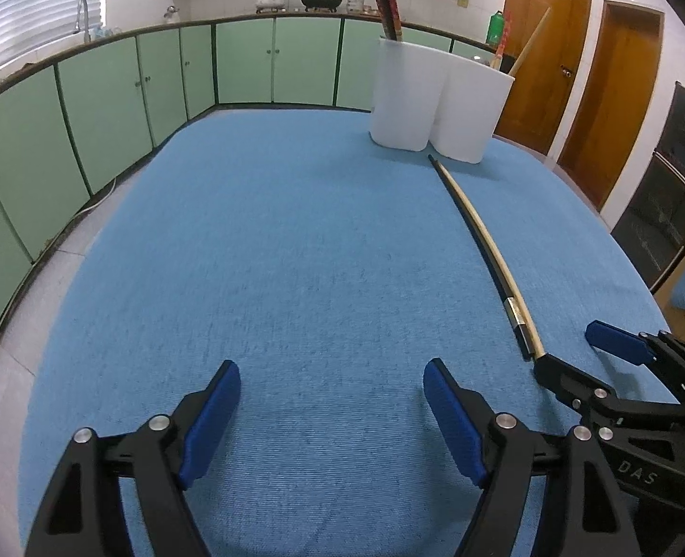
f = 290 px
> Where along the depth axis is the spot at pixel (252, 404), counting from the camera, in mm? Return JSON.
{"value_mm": 112}
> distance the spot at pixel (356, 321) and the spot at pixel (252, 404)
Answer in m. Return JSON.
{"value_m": 0.065}
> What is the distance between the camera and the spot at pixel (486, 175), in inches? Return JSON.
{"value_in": 11.5}
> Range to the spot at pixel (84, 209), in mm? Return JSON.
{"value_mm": 890}
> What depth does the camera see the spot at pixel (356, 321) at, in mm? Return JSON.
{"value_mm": 147}
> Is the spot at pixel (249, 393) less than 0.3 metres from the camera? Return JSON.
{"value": true}
